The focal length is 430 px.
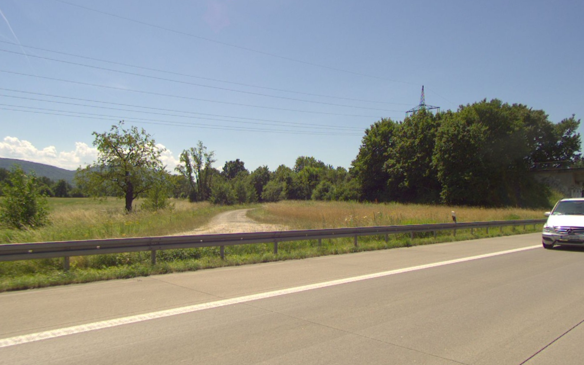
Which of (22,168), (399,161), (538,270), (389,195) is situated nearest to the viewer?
(538,270)

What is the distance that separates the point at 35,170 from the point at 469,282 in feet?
58.2

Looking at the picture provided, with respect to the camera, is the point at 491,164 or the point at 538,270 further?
the point at 491,164

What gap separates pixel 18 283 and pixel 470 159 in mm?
62828

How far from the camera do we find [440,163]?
224 feet

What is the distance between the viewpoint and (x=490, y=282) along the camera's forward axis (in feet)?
28.0

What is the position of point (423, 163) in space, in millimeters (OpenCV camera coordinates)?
(20803, -2755, 71912)

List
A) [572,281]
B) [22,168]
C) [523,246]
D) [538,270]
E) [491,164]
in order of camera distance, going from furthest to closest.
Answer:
[491,164] > [22,168] > [523,246] > [538,270] > [572,281]

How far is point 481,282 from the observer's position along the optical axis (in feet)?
28.5

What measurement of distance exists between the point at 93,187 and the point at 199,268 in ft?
127

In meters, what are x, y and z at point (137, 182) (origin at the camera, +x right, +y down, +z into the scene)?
(-15.36, 0.03, 41.18)

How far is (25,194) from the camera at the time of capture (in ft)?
58.2

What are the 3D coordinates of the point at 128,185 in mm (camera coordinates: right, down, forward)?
(-16334, 272, 41368)

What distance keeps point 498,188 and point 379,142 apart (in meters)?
25.4

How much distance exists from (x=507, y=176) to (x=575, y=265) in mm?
60023

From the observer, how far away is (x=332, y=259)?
38.6 feet

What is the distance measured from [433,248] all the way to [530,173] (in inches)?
2349

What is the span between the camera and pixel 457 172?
2464 inches

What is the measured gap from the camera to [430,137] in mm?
73272

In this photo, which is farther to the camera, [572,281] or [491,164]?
[491,164]

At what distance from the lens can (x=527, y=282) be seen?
28.7 feet

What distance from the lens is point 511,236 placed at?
842 inches

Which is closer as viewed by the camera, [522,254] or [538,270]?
[538,270]
